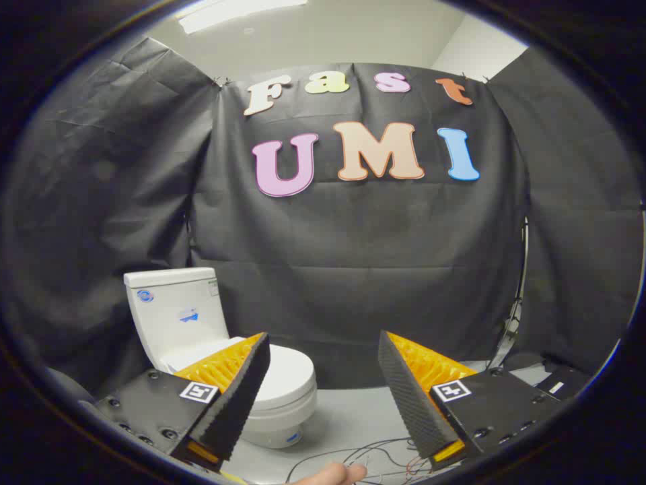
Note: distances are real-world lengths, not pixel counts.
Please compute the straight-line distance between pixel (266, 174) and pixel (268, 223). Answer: They're about 21.7 centimetres apart.
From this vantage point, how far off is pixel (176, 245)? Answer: 76.9 centimetres from the camera.
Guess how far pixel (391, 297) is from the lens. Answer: Maybe 70.9 centimetres.
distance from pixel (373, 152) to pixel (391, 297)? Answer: Straight line: 57.9 centimetres.
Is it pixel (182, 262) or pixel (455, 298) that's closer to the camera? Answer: Looks like pixel (455, 298).
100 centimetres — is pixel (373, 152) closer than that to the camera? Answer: Yes
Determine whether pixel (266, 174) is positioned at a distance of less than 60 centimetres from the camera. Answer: No
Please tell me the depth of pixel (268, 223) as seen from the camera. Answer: It's about 79.2 centimetres away.
